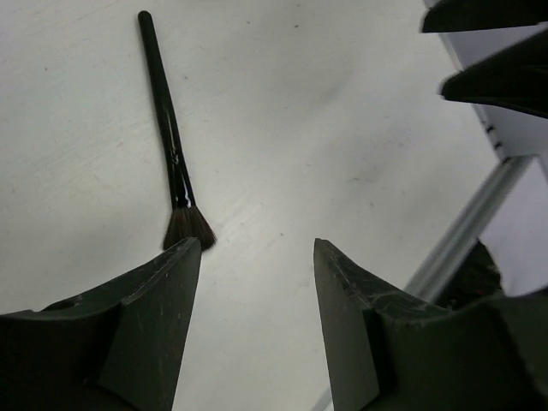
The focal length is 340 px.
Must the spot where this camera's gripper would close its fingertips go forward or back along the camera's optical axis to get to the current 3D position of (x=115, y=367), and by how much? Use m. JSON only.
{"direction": "back", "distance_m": 0.079}

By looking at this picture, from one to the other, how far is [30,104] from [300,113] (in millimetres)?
217

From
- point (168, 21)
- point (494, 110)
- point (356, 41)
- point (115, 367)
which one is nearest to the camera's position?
point (115, 367)

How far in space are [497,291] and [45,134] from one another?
1.788 ft

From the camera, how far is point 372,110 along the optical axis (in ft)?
1.207

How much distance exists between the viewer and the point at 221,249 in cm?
28.7

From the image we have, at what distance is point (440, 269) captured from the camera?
16.09 inches

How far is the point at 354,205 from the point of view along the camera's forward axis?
0.354 metres

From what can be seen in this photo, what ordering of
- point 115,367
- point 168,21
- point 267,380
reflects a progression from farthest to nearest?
point 267,380 > point 168,21 > point 115,367

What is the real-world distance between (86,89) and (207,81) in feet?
0.304

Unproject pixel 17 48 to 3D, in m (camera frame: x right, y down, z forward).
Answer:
(-0.167, -0.107, 0.222)

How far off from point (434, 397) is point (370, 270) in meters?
0.330

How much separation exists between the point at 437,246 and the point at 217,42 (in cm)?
34.2

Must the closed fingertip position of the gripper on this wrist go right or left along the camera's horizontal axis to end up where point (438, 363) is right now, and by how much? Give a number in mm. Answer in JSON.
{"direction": "right", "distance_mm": 29}

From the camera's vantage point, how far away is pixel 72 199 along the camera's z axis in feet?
0.774

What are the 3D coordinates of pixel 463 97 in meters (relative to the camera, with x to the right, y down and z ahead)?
(0.105, -0.060, 0.179)

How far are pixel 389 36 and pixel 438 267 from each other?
280mm

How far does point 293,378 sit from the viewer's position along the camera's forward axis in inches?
12.53

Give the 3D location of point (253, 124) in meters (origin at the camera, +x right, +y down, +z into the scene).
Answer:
(-0.013, -0.075, 0.301)

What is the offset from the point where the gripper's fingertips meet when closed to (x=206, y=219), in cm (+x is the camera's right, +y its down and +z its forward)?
(-4.5, -0.8, 13.2)

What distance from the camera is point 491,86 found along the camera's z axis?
6.77 inches

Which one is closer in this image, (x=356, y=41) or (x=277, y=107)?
(x=277, y=107)

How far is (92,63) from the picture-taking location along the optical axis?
0.795 ft

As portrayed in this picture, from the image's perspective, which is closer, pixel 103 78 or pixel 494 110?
pixel 103 78

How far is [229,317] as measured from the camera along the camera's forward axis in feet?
0.948

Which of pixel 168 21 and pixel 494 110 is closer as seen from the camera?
pixel 168 21

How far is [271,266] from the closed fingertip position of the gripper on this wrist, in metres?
0.163
